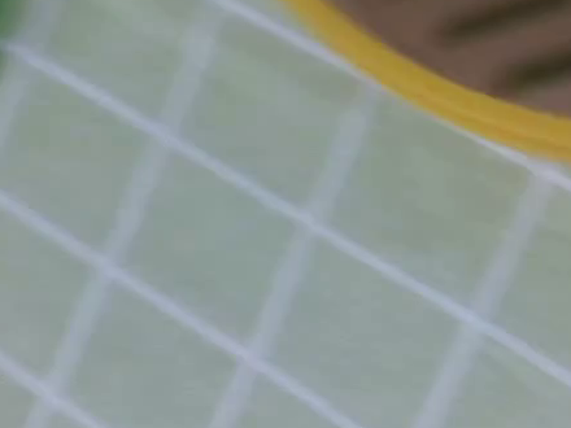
distance from camera to the point at (423, 114) = 286 mm
range the point at (478, 309) to the point at (83, 92) = 129 mm
the point at (541, 104) distance from viewpoint = 241 mm
